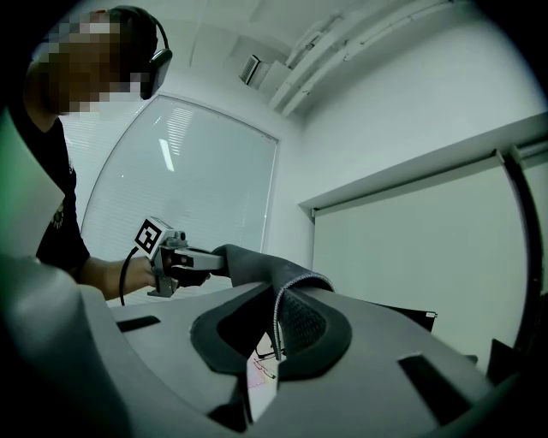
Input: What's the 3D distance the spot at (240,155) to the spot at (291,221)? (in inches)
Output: ~26 inches
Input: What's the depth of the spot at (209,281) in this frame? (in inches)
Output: I'd estimate 26 inches.
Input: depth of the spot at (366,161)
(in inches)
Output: Somewhere near 24 inches.
